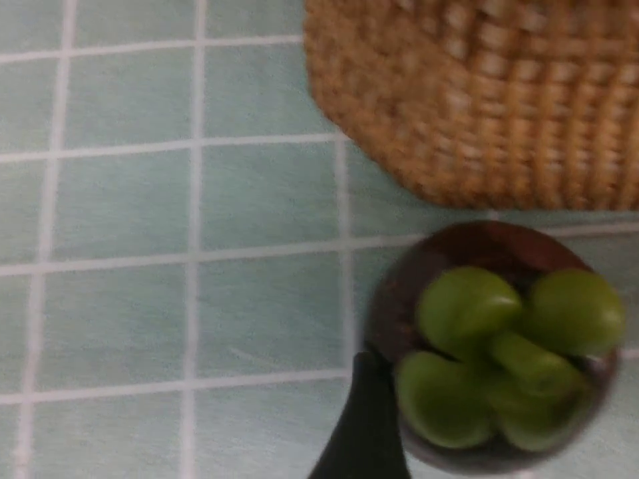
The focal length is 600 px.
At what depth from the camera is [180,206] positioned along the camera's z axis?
197 millimetres

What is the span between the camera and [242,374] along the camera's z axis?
0.178 meters

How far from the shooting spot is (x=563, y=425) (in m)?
0.109

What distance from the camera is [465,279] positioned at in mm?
118

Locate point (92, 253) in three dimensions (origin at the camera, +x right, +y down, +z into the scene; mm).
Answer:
(-73, 4, 192)

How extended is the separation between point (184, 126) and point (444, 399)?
0.134 m

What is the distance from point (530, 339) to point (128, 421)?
0.117m

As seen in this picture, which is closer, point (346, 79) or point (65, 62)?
point (346, 79)

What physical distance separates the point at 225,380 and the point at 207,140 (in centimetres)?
8.1

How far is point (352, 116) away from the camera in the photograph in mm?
171

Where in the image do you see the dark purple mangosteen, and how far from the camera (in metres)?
(492, 346), 0.115 metres

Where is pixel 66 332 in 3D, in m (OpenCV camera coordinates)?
(-0.077, 0.029, 0.184)

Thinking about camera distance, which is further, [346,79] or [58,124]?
[58,124]

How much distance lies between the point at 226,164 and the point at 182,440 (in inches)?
3.48

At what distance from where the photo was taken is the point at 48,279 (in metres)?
0.190

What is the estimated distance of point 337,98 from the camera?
172 millimetres

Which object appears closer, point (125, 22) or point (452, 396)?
point (452, 396)

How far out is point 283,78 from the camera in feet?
0.693
